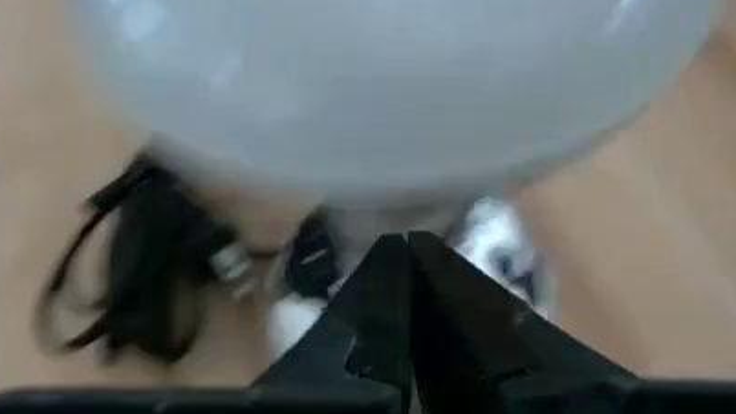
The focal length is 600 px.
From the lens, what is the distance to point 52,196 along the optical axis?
0.867 feet

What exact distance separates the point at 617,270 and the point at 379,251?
0.533ft

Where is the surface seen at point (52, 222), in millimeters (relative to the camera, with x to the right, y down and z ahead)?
(-138, 7, 257)

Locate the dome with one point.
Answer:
(394, 2)

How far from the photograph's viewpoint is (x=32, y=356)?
22.9cm

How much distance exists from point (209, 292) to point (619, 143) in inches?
7.17

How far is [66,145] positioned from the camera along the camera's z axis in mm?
278

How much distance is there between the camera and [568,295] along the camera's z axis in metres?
0.225

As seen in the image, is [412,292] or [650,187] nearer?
[412,292]

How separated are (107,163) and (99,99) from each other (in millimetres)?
42

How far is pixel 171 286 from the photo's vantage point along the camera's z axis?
0.236m

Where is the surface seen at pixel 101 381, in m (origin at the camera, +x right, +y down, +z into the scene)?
(-0.099, 0.065, 0.222)

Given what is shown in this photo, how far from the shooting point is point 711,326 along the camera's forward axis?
8.47 inches

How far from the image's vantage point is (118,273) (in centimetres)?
23.9

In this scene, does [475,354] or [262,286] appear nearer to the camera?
[475,354]

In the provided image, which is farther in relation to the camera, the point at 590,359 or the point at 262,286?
the point at 262,286

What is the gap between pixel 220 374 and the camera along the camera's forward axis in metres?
0.220

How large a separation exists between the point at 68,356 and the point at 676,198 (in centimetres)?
24.6
